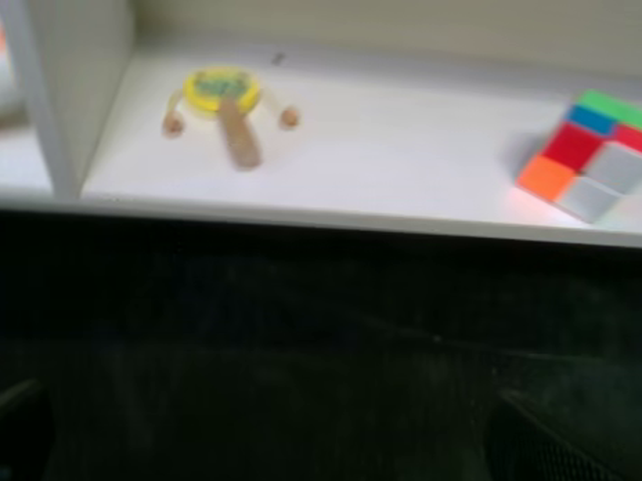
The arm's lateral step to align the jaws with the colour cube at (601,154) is 0.178 metres right.
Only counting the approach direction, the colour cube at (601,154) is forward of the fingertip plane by 0.172 metres.
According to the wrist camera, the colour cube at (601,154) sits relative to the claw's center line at 0.005 metres up.
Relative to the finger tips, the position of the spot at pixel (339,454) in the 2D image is lower.
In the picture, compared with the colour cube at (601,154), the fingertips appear lower.
